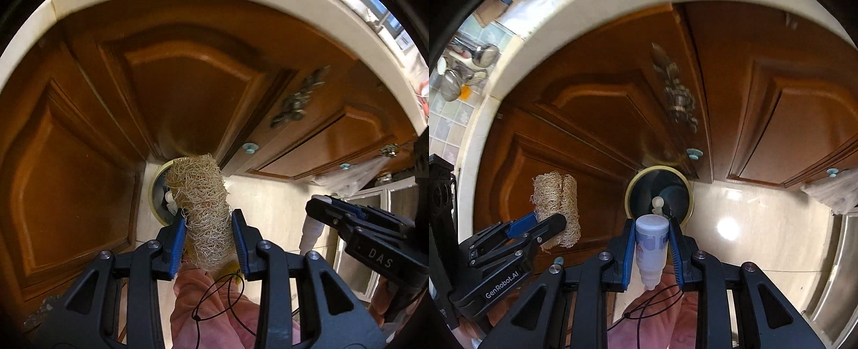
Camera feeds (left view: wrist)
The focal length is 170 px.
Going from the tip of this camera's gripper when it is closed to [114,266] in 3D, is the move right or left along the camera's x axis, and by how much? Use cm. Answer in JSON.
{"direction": "left", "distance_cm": 4.5}

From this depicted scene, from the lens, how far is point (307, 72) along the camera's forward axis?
146mm

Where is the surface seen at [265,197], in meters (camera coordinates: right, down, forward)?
(0.255, 0.122, 0.761)

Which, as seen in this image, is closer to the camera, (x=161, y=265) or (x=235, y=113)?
(x=161, y=265)

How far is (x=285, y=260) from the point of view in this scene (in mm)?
61

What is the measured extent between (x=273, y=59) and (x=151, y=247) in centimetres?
19.8

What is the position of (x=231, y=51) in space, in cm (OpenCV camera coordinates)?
(2.1, -12.7, 14.3)

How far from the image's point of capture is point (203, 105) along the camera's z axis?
0.256 metres

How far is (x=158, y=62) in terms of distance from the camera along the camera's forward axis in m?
0.165

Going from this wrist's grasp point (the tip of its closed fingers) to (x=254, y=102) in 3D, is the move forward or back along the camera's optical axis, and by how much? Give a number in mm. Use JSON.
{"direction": "forward", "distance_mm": 98}

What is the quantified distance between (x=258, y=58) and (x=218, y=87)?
7.4 cm

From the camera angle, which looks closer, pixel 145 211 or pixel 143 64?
pixel 143 64

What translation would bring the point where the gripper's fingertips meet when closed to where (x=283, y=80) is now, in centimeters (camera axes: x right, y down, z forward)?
(8.9, -14.8, 4.0)

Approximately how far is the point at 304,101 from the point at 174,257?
243 mm

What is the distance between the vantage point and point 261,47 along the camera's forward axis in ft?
0.425

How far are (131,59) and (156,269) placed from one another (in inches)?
8.60

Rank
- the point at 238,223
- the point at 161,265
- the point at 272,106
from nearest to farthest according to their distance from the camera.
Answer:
1. the point at 161,265
2. the point at 238,223
3. the point at 272,106

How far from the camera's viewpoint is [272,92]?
198 millimetres

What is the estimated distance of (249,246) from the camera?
0.076 metres

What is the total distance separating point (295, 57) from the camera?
130 mm

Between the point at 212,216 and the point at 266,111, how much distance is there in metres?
0.206

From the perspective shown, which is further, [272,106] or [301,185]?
[301,185]

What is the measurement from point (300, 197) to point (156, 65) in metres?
0.872

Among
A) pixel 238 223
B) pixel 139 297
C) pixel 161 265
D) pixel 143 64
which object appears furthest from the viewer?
pixel 143 64

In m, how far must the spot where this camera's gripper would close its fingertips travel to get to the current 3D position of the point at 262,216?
0.680

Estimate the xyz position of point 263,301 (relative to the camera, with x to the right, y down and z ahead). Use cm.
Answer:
(1.9, 4.7, 4.5)

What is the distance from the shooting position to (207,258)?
0.108 m
